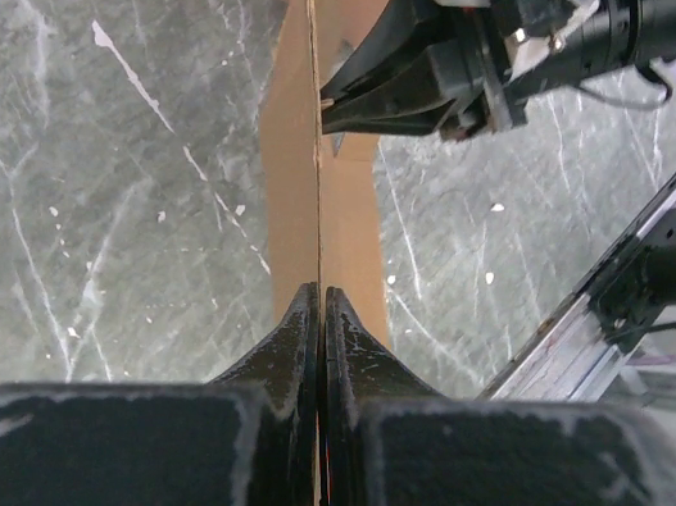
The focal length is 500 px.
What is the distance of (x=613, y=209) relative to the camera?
565 millimetres

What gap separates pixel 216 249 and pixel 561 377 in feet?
1.170

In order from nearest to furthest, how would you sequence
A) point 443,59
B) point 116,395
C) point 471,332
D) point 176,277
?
1. point 116,395
2. point 443,59
3. point 176,277
4. point 471,332

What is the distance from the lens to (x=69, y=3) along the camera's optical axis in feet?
1.165

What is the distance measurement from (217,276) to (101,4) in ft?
0.730

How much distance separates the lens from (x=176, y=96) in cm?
37.9

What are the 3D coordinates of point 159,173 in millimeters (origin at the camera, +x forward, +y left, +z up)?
(367, 132, 59)

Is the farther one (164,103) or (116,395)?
(164,103)

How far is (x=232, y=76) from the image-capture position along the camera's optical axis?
1.312 ft

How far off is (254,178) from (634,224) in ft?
1.457

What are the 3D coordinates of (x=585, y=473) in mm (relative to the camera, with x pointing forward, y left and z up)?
(33, -16, -14)

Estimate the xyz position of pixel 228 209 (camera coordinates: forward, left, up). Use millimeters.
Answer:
(385, 84, 34)

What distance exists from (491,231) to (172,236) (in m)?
0.297

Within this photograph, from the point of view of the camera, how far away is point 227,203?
1.262 feet

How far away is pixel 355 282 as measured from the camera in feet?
1.364

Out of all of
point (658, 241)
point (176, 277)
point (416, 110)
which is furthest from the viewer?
point (658, 241)

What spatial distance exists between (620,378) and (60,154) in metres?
0.576

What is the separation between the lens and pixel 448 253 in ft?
1.520

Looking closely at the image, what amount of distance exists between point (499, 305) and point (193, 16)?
1.218 ft

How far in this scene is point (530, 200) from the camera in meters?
0.515

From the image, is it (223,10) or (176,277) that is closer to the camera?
(176,277)

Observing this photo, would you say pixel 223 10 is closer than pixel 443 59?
No

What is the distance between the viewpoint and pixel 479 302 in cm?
47.0
